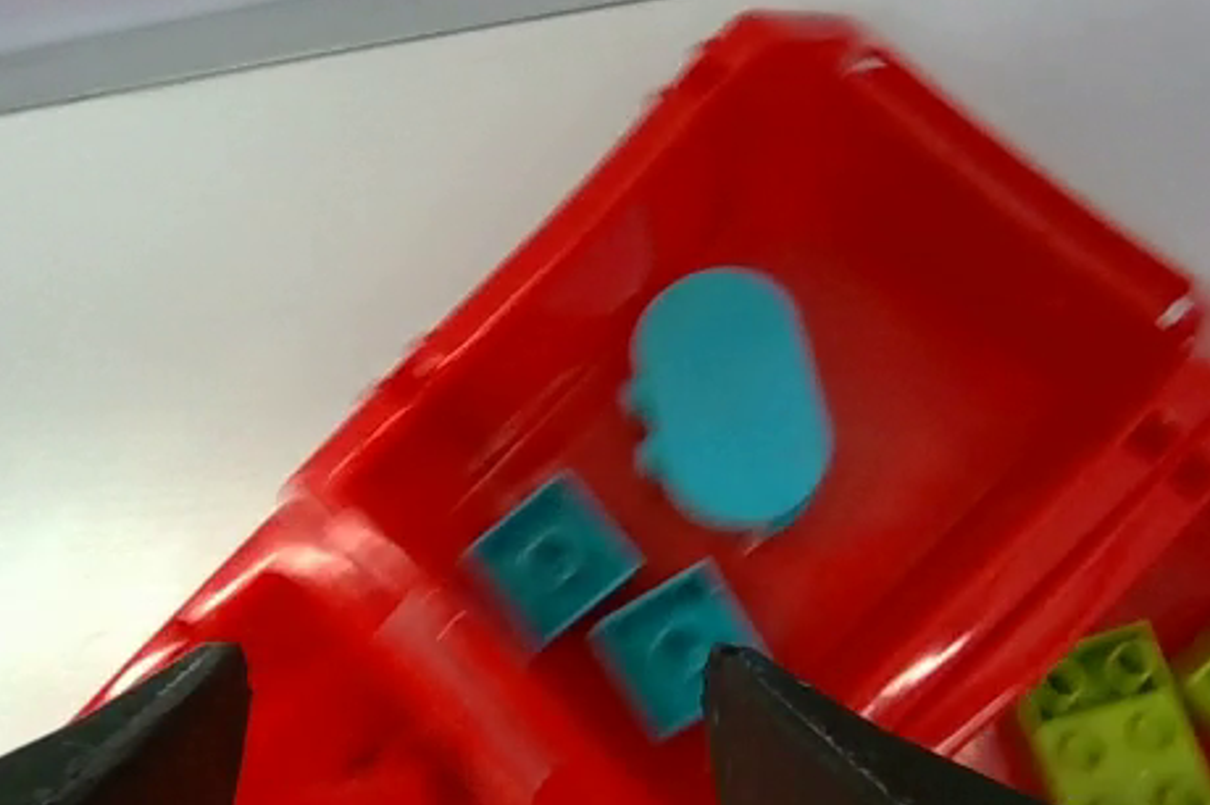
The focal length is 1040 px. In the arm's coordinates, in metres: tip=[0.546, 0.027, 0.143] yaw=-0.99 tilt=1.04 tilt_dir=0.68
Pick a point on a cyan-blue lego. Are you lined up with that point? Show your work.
Cyan-blue lego: pixel (558, 553)
Spot straight below the gripper: (522, 677)
Offset right in the picture ≈ 0.002 m
Offset up in the picture ≈ 0.032 m
Picture right, in the arm's axes = (cos(yaw), sin(yaw)) = (cos(-0.99), sin(-0.99)) = (0.549, -0.836)
Picture up, in the arm's axes = (-sin(yaw), cos(yaw)) = (0.836, 0.549)
Move = offset right × picture right + offset up × picture up = 0.002 × (0.549, -0.836) + 0.032 × (0.836, 0.549) = (0.028, 0.016) m
New position = tip + move = (0.546, 0.027) + (0.028, 0.016) = (0.574, 0.043) m
Length of the move = √(0.028² + 0.016²) = 0.032 m
Lined up (within 0.02 m)? 0.032 ≥ 0.02, so no
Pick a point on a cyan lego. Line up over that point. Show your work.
Cyan lego: pixel (656, 643)
Spot straight below the gripper: (522, 677)
Offset right in the picture ≈ 0.025 m
Offset up in the picture ≈ 0.010 m
Picture right, in the arm's axes = (cos(yaw), sin(yaw)) = (cos(-0.99), sin(-0.99)) = (0.549, -0.836)
Picture up, in the arm's axes = (-sin(yaw), cos(yaw)) = (0.836, 0.549)
Move = offset right × picture right + offset up × picture up = 0.025 × (0.549, -0.836) + 0.010 × (0.836, 0.549) = (0.022, -0.015) m
New position = tip + move = (0.546, 0.027) + (0.022, -0.015) = (0.568, 0.012) m
Length of the move = √(0.022² + (-0.015)²) = 0.027 m
Already lined up (within 0.02 m)? 0.027 ≥ 0.02, so no
